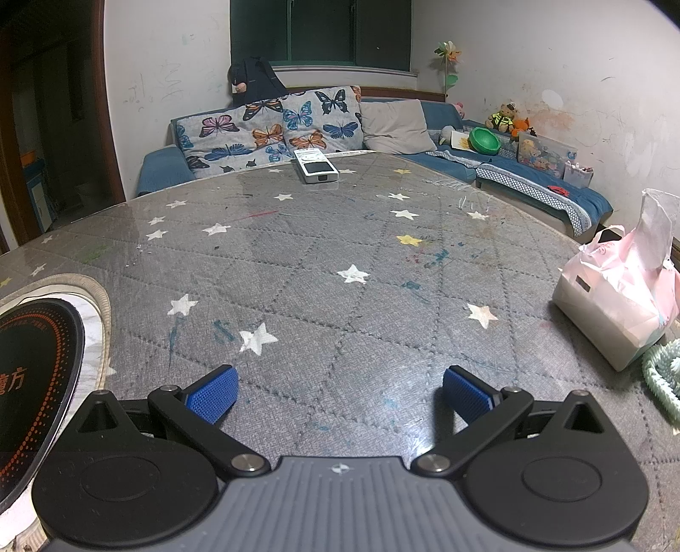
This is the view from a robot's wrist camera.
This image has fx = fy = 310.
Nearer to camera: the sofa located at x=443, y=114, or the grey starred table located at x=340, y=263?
the grey starred table
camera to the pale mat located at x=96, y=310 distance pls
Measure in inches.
about 7.7 in
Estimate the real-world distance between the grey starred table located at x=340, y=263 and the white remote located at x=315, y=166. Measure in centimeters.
about 24.6 cm
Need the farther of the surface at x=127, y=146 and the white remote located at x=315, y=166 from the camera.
the surface at x=127, y=146
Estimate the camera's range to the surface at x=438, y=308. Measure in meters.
about 0.198 m
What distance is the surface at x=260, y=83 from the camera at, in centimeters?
about 159.6 cm
